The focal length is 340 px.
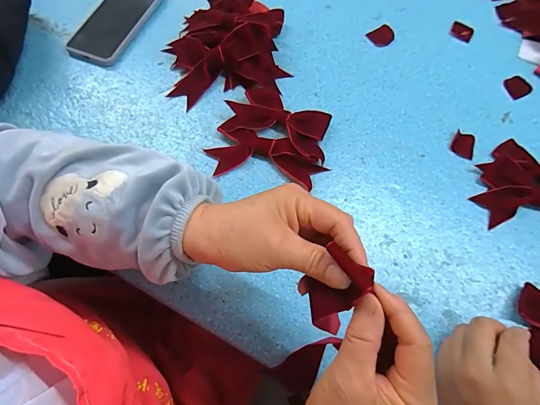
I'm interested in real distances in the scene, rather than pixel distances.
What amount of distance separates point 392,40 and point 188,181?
1.353ft

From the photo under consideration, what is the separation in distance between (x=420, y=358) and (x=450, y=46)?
47.8 centimetres

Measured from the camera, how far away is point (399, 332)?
0.203m

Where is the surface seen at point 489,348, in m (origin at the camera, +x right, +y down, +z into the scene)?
(0.185, 0.122, 0.283)

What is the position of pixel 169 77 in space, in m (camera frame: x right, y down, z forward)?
(-0.141, -0.175, 0.469)

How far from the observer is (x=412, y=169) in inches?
16.31

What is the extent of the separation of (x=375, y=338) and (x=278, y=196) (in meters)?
0.110

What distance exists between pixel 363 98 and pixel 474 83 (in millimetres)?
162

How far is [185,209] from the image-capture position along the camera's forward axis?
25.1cm

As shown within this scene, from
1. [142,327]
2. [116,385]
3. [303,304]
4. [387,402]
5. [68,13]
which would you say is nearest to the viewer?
[387,402]

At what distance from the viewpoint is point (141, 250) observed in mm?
246

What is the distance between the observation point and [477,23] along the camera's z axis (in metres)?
0.518

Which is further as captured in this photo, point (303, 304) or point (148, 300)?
point (148, 300)

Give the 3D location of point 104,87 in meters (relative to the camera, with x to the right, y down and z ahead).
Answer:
(-0.226, -0.157, 0.458)

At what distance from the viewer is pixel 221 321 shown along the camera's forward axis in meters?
0.341

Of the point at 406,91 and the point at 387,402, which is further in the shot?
the point at 406,91

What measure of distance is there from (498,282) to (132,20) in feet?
1.921

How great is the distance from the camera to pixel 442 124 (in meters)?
0.441

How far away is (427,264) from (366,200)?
0.095 m

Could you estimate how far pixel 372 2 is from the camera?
0.529 meters

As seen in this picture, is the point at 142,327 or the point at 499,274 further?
the point at 142,327

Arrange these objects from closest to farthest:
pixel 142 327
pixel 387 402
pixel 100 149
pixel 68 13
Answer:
1. pixel 387 402
2. pixel 100 149
3. pixel 142 327
4. pixel 68 13

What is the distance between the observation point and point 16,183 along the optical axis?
258 mm
